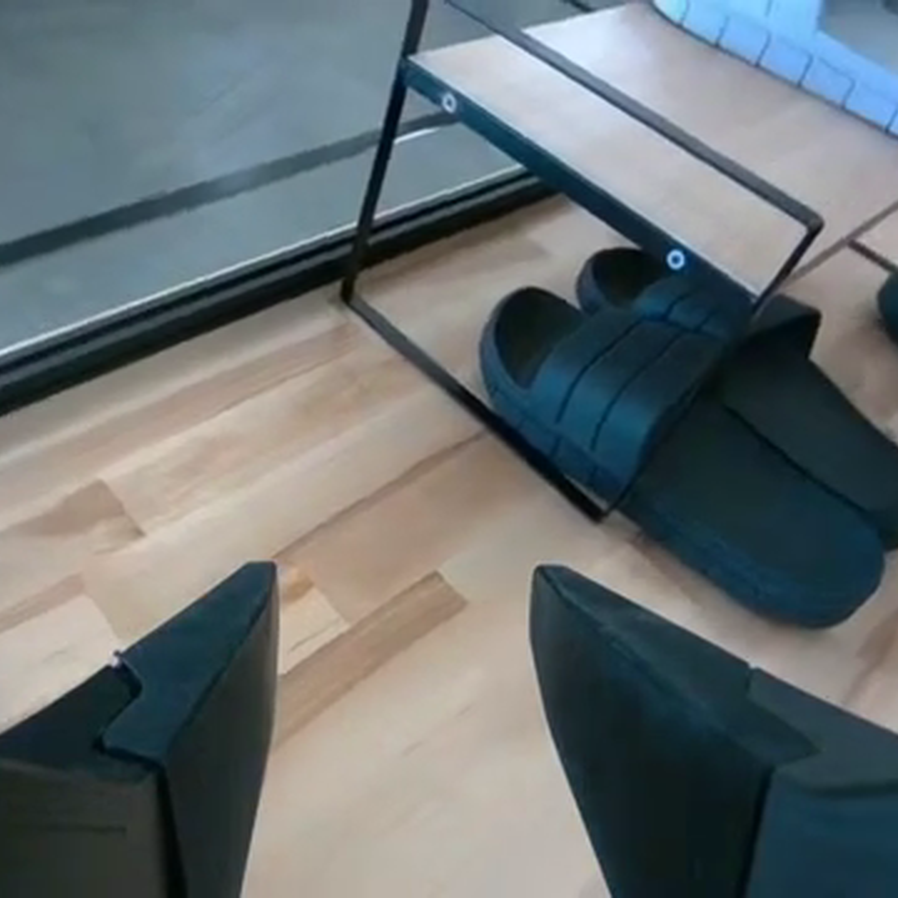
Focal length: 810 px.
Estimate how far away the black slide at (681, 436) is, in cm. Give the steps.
True size ≈ 22.8 cm
Endpoints: (502, 305), (878, 581)
Size in pixels = √((878 - 502)² + (581 - 305)²) = 466 px
Depth = focal length · true size / size in pixels = 810 · 22.8 / 466 = 39.6 cm
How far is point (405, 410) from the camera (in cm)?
43.6
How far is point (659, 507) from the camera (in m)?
0.394
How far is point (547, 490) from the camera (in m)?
0.414
